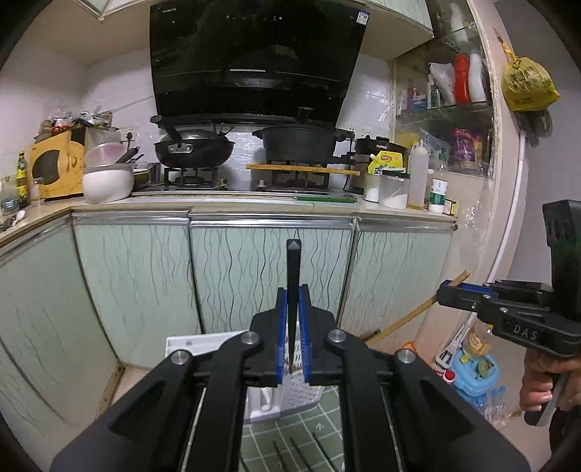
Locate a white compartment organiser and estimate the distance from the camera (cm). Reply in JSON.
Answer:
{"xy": [203, 344], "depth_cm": 27.5}

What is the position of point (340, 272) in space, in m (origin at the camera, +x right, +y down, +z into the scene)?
(0.150, 0.094, 0.650)

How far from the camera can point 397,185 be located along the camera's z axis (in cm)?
66.0

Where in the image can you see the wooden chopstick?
[403,320]

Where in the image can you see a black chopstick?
[292, 275]

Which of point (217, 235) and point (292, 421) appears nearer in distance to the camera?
point (292, 421)

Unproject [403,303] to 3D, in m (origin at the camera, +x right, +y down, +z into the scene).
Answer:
(0.422, 0.233, 0.732)

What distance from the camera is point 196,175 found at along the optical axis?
2.785ft

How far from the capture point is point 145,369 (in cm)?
69.8

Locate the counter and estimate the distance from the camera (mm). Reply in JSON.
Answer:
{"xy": [217, 203], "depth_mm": 540}

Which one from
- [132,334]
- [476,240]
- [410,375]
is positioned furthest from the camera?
[132,334]

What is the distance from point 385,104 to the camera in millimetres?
1018

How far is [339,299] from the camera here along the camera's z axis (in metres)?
0.683

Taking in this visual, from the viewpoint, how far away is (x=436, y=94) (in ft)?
2.258

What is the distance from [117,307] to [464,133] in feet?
4.859

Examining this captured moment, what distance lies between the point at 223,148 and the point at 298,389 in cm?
76.5

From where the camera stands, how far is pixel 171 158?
2.160 ft

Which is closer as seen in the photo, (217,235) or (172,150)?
(217,235)

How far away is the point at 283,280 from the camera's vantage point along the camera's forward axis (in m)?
0.632

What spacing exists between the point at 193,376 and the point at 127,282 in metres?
0.696
